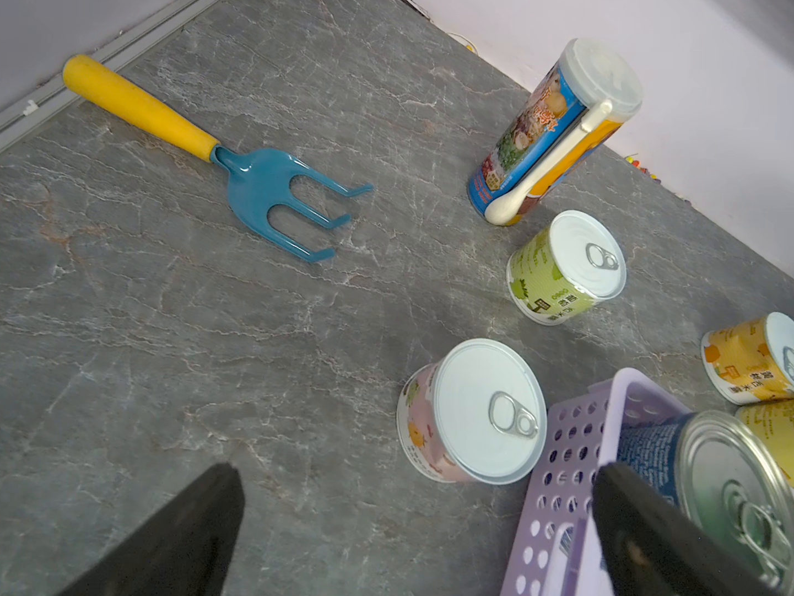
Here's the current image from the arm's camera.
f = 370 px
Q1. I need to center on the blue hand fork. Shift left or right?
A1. left

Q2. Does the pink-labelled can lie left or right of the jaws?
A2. right

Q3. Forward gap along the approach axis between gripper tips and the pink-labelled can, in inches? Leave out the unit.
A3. 3.7

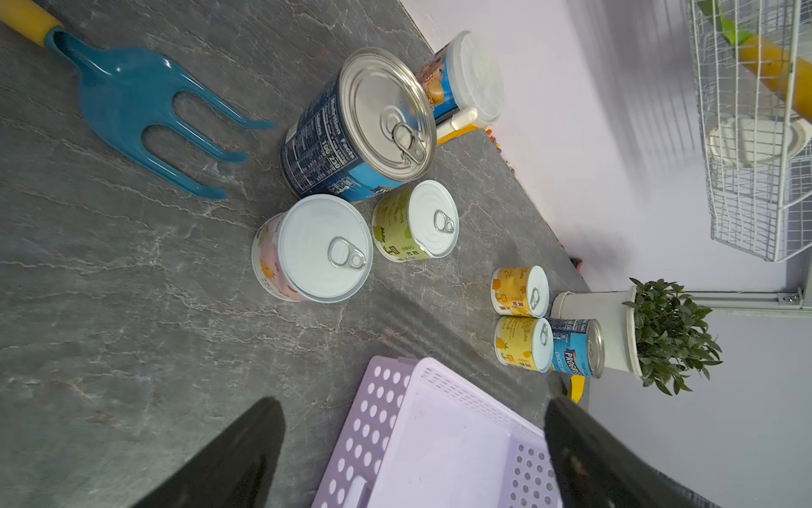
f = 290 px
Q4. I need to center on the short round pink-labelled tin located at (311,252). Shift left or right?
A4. left

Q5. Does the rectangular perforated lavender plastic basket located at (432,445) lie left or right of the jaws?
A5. right

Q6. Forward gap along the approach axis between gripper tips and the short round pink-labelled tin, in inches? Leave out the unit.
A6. 4.6

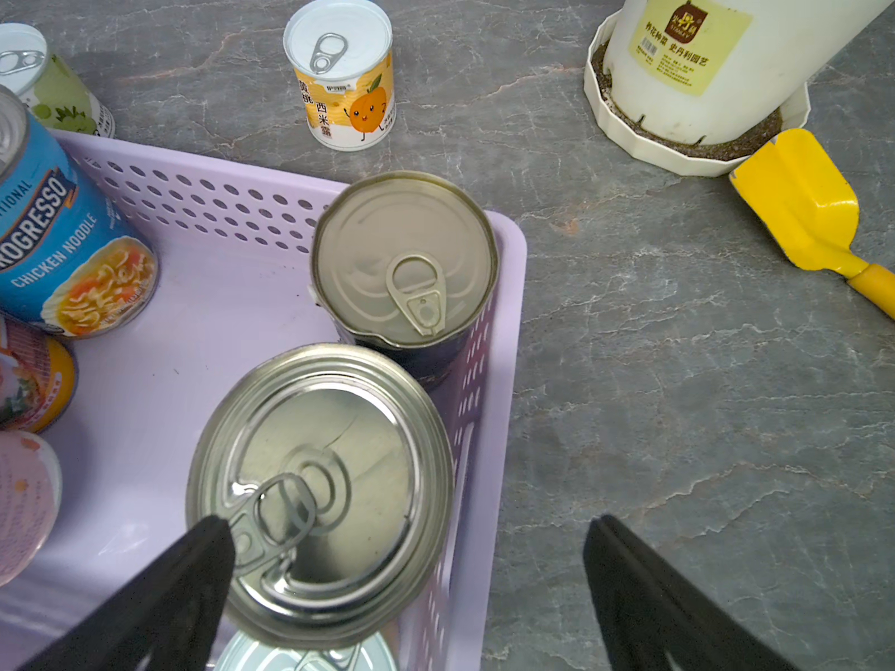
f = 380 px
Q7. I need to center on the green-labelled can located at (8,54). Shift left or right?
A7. left

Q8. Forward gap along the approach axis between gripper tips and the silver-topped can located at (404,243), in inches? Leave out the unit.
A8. 3.4

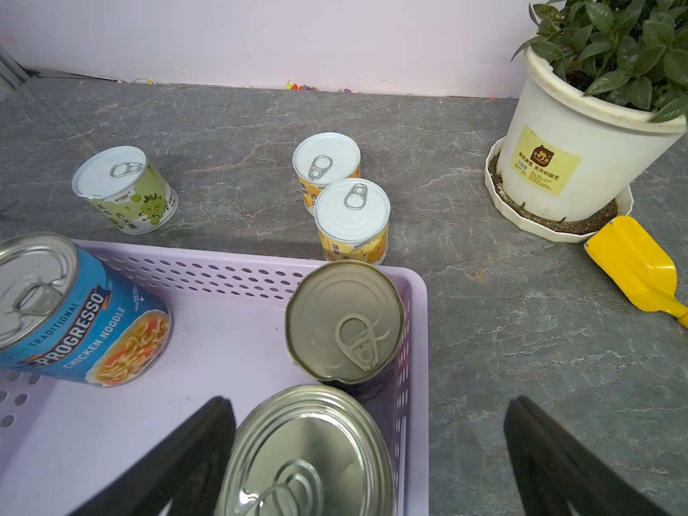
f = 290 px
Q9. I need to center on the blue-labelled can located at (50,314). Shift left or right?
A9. left

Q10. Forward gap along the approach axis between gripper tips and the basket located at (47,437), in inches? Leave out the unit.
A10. 3.4

